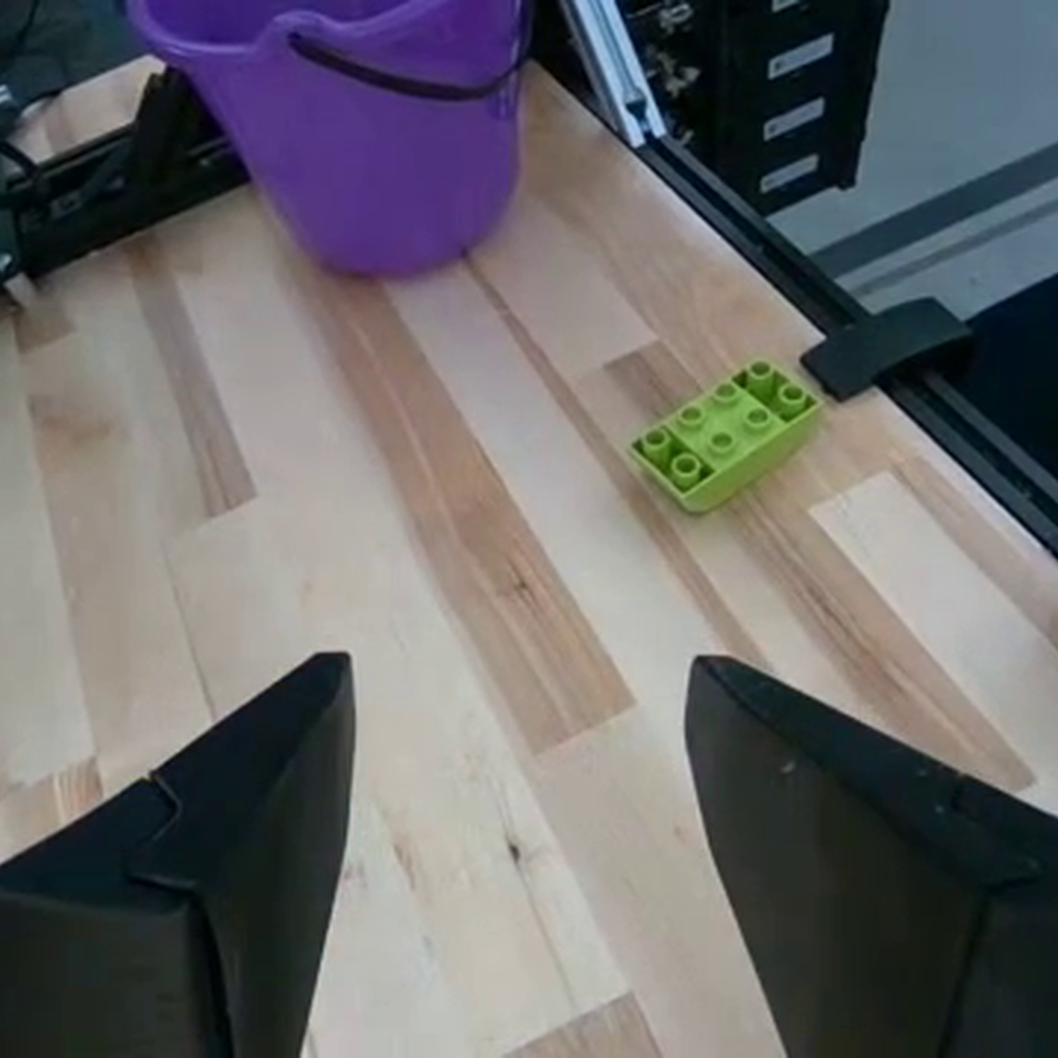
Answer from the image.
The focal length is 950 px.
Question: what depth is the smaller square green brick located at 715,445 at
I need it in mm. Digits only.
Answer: 336

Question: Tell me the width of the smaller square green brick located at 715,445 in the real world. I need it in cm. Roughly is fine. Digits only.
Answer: 4

